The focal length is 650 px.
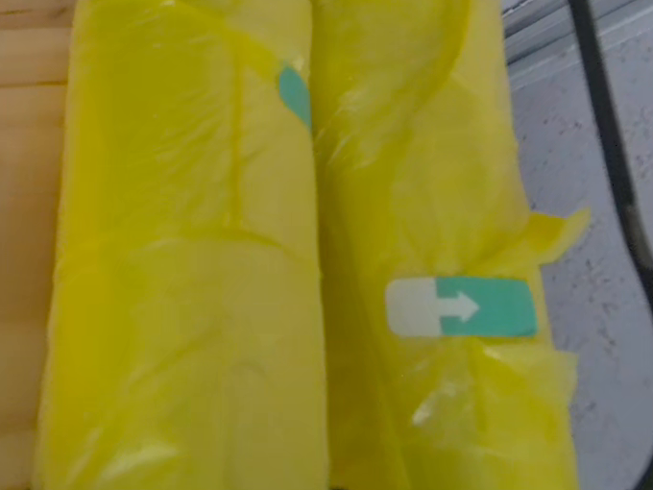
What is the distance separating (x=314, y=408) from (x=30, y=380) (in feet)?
0.21

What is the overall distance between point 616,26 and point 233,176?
46.8 centimetres

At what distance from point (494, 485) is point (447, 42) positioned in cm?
8.3

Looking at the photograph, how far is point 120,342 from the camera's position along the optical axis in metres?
0.09

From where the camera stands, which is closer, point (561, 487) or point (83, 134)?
point (83, 134)

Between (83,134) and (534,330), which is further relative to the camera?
(534,330)

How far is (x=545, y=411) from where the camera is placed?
0.14 m

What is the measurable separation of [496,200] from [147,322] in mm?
82

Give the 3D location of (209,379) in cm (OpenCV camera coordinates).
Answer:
(-1.6, 1.6, 8.7)

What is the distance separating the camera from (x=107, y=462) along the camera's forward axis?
0.08 metres

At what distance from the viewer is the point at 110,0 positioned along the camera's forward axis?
0.11 metres

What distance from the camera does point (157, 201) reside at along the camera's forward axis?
9.5 centimetres

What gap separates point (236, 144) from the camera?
0.10m

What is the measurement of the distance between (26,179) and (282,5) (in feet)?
0.22

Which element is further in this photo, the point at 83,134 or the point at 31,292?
the point at 31,292

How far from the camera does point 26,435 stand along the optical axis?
0.407 feet

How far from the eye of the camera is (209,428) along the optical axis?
8.4 centimetres

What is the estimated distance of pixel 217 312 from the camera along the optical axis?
0.09m

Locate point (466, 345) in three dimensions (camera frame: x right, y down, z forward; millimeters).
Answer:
(24, 16, 131)

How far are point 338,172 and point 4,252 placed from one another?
2.85 inches

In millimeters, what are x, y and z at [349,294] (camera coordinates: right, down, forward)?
(3, 8, 134)
